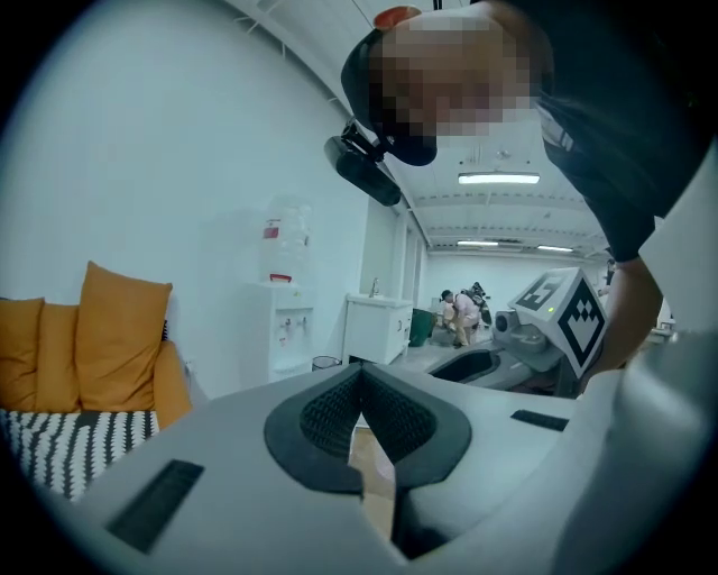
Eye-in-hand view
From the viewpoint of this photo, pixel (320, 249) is 1.49 m away.
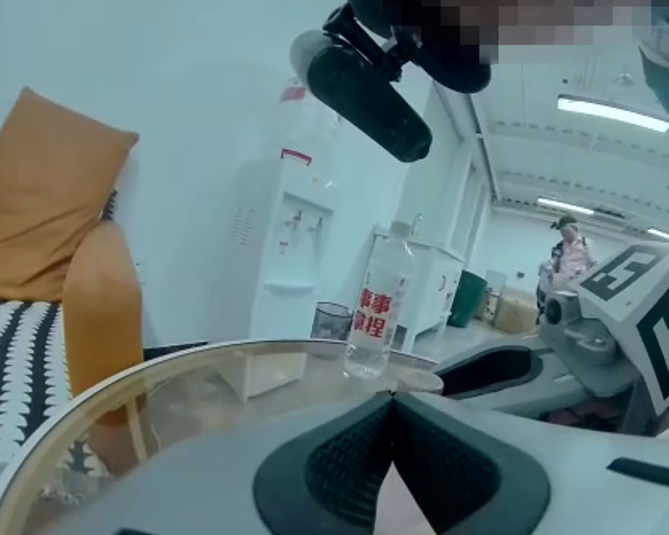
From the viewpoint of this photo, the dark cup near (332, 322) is 1.41 m away.
